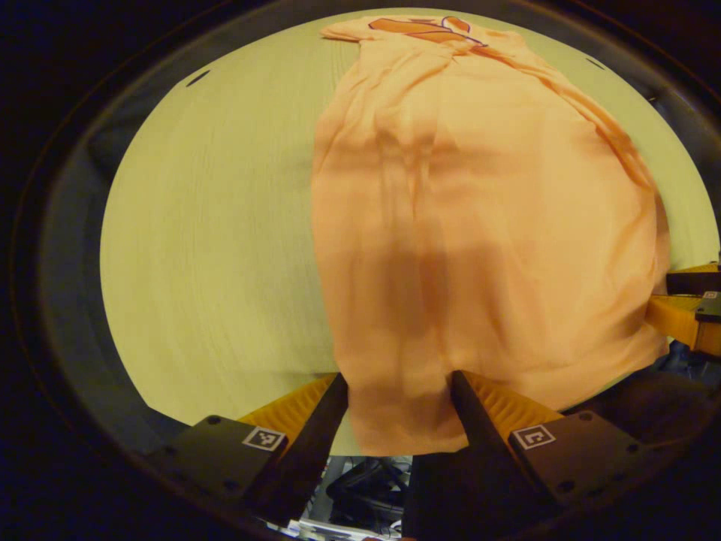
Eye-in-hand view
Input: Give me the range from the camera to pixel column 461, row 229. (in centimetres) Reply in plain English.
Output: From where the picture was taken, pixel column 461, row 229 is about 12.6 cm away.
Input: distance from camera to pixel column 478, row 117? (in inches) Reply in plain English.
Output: Along the camera's viewing axis, pixel column 478, row 117 is 4.7 in out.
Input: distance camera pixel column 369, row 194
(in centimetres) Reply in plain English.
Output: The estimated depth of pixel column 369, row 194 from the camera is 13.2 cm.
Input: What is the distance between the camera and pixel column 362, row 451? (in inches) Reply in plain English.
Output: From where the picture was taken, pixel column 362, row 451 is about 5.3 in away.
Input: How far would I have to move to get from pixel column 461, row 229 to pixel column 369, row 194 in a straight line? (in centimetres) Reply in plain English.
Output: The distance of pixel column 461, row 229 from pixel column 369, row 194 is about 5.7 cm.
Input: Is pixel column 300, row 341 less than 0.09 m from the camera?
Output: no
